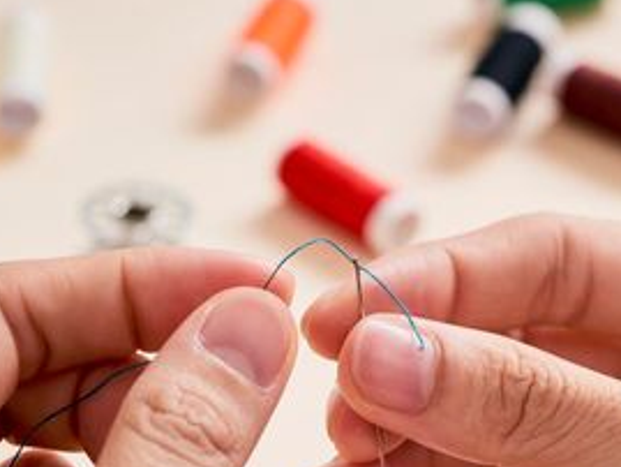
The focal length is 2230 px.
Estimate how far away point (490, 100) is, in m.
0.561
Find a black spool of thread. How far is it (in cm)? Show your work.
Pixel: (506, 70)
Opposite edges: (467, 135), (543, 8)
Size in pixels = √((543 - 467)² + (135 - 8)²) = 148 px
Real size ≈ 3.8 cm
Distance = focal length × real size / size in pixels = 2230 × 3.8 / 148 = 57.3 cm
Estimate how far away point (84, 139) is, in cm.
55.3
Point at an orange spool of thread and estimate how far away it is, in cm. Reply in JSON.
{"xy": [271, 40], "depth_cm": 57.3}
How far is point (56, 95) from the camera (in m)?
0.565
